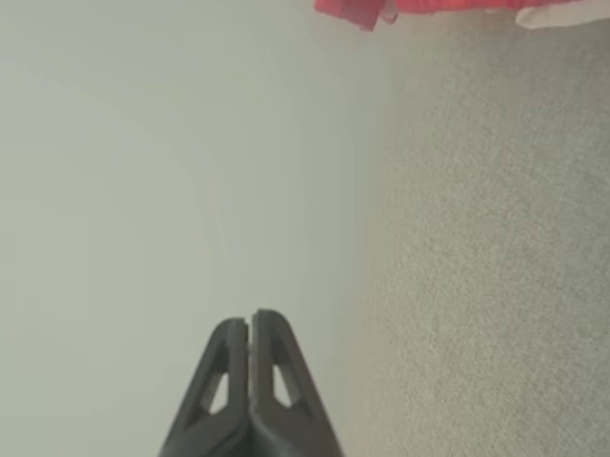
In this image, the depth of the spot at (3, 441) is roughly 0.848 m.
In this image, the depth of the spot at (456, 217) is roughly 0.287 m.
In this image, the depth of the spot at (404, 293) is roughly 0.364 m.
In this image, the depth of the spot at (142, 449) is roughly 0.899 m.
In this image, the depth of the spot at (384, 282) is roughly 0.411 m.
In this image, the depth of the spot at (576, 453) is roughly 0.201 m.
